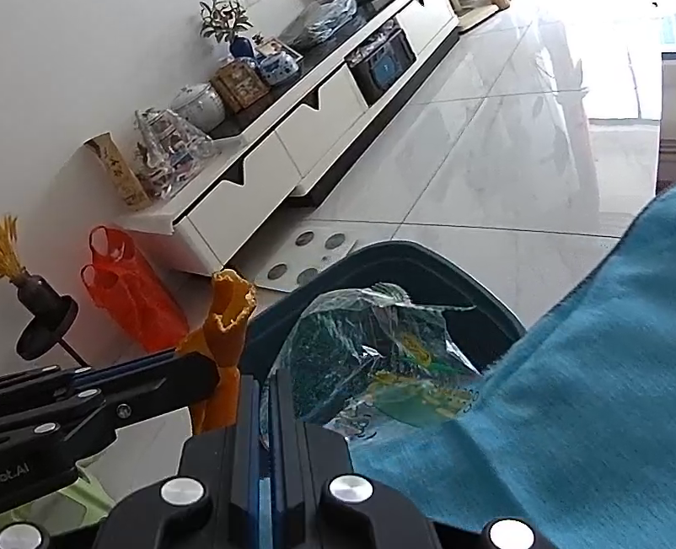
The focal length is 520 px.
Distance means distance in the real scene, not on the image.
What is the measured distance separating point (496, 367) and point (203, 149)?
1635mm

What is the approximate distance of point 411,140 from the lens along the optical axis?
1967 mm

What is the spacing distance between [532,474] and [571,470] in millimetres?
14

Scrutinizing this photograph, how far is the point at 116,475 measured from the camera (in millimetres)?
1294

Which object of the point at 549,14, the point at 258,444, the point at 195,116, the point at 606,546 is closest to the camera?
the point at 258,444

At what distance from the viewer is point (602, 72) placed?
173.6cm

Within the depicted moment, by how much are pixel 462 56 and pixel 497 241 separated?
1.467m

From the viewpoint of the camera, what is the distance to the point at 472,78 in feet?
7.082

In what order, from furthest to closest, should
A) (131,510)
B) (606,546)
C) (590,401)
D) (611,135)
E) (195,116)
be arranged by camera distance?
(195,116), (611,135), (590,401), (606,546), (131,510)

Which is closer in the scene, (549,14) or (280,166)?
(280,166)

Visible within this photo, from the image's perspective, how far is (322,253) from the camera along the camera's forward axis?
1.628 meters

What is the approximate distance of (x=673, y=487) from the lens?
0.131 meters

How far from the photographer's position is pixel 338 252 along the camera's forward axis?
1586 mm

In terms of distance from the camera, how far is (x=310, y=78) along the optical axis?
71.78 inches

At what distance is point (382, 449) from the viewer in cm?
19.1

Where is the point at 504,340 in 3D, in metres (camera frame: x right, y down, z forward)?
(0.096, 0.037, 0.285)

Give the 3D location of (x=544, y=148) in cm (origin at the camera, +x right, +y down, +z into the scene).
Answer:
(67.7, -39.5, 155.1)

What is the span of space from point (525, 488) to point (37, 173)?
1719 mm

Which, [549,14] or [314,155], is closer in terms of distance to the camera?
[314,155]

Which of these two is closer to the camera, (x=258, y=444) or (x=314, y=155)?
(x=258, y=444)

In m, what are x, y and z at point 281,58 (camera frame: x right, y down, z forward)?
(-0.195, -0.805, 1.810)

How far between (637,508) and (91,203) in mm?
1773

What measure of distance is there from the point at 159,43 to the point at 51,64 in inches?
17.27
